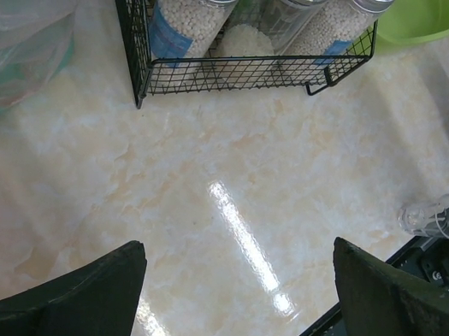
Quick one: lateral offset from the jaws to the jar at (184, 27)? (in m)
0.046 metres to the left
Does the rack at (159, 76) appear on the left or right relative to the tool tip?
left
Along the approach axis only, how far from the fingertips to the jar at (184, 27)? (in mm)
211 millimetres
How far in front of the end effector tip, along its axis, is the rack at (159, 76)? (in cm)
23.8 centimetres
